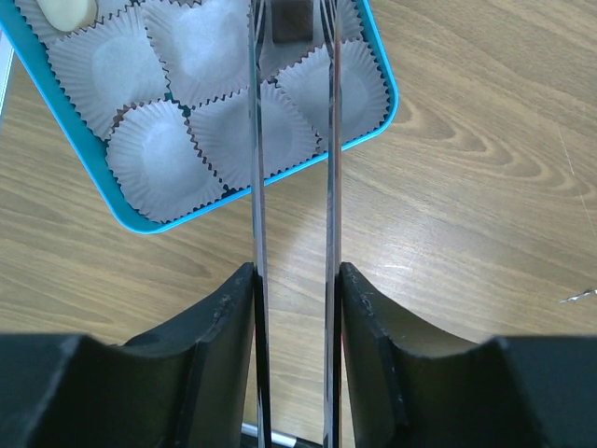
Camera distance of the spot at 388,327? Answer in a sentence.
The distance from the camera to the spot at 388,327 comes out to 3.3 in.

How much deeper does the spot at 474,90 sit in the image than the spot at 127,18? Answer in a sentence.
The extra depth of the spot at 474,90 over the spot at 127,18 is 1.7 in.

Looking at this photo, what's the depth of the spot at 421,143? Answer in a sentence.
The spot at 421,143 lies at roughly 10.7 in from the camera.

